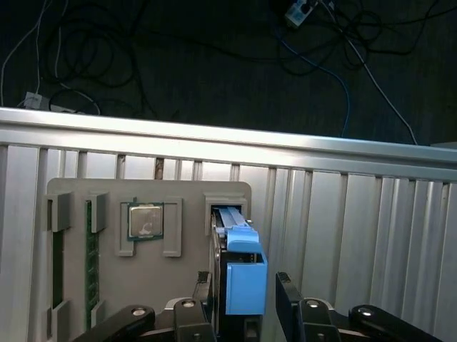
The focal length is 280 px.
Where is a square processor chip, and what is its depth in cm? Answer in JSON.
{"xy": [144, 221], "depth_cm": 27.6}
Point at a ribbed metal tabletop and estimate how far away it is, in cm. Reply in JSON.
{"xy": [357, 236], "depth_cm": 30.4}
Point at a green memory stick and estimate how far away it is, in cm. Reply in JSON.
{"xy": [91, 257], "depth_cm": 26.6}
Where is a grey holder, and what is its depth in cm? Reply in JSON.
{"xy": [186, 196], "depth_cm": 28.5}
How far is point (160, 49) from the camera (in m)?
1.073
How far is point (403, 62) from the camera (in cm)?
112.1
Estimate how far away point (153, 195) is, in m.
0.283
